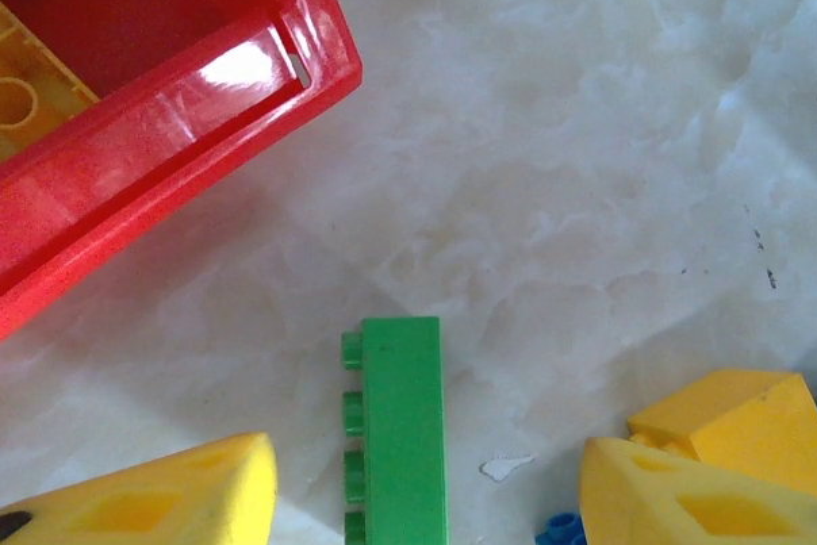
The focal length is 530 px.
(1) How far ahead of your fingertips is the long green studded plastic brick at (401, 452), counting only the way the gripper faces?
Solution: Around 2.3 cm.
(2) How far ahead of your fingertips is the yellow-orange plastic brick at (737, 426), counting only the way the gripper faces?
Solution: Around 3.7 cm.
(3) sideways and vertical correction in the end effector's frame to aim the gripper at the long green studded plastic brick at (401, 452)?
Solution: Left: 0.6 cm and down: 2.1 cm.
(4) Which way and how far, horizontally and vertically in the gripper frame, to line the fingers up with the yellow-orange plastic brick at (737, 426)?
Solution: Right: 8.1 cm and down: 2.6 cm.
